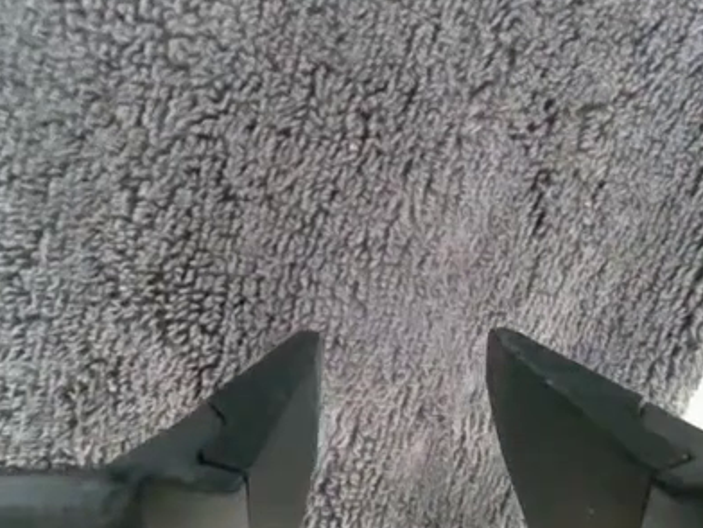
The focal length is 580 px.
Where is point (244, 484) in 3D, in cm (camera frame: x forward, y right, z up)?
(5.5, -1.0, -2.1)

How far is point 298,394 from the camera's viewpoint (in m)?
0.078

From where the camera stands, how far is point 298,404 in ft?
0.258

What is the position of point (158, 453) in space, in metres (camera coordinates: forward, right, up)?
(0.061, -0.020, -0.020)

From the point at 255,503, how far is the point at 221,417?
0.013 m

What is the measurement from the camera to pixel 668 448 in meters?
0.063

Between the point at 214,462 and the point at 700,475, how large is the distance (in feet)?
0.161

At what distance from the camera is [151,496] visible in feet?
0.119

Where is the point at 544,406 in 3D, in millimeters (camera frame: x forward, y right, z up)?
(81, 27, -20)

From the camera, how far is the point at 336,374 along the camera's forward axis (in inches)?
5.04

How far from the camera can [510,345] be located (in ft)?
0.314

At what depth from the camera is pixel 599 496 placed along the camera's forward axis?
2.65 inches

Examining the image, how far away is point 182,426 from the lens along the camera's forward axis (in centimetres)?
6.6

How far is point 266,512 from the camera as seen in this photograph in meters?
0.064
